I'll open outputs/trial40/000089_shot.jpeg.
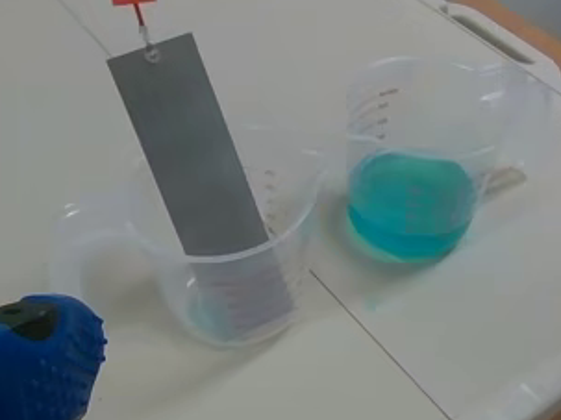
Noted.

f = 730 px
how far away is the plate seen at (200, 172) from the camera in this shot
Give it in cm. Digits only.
38.1
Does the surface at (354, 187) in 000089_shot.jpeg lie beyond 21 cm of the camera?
yep
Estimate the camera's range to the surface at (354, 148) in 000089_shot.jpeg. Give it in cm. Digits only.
42.7
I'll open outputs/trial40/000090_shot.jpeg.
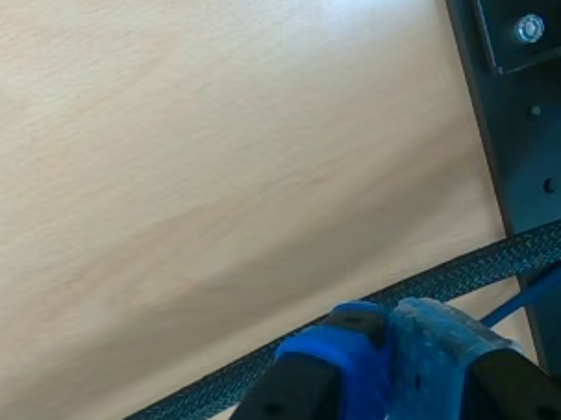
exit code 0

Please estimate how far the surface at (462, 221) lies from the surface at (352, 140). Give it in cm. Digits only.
5.6
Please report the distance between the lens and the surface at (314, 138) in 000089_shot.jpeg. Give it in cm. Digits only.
51.9
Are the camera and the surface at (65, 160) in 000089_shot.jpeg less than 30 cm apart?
nope
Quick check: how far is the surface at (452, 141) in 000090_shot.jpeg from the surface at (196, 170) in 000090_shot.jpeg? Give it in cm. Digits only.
9.9
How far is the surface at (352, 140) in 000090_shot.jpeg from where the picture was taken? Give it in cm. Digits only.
27.9
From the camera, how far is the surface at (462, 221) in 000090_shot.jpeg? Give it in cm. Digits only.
29.0
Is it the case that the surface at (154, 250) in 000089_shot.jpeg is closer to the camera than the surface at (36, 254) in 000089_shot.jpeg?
yep
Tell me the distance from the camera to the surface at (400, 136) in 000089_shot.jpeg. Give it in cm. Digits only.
46.3
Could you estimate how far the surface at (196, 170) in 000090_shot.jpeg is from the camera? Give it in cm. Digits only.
27.0
